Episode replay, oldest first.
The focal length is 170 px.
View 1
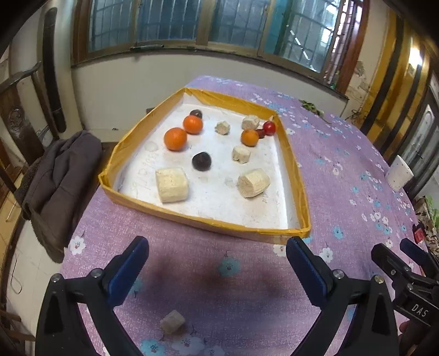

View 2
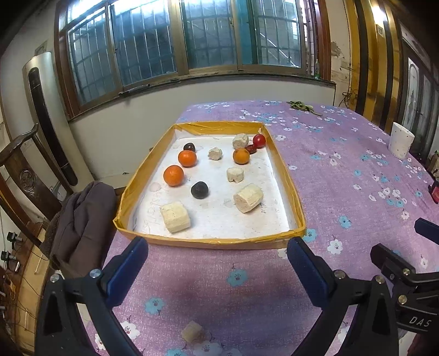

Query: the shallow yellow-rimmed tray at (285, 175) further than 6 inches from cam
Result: Yes.
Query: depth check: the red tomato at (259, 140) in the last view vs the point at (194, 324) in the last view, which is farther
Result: The red tomato at (259, 140) in the last view.
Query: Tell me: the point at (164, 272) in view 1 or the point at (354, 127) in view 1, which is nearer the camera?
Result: The point at (164, 272) in view 1.
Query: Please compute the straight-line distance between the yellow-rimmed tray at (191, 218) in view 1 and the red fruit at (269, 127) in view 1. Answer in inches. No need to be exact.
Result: 11 inches.
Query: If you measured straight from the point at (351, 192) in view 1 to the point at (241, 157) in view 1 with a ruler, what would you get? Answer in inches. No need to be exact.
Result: 10 inches.
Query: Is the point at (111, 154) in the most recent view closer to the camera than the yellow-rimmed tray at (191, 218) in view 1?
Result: No.
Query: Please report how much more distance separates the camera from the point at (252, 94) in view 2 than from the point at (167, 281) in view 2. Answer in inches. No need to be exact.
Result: 41 inches.
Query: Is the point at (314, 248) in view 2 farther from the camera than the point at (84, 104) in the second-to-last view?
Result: No.
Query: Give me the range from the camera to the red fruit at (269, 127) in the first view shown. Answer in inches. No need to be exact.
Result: 13 inches.
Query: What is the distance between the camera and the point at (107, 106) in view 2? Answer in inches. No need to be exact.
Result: 47 inches.
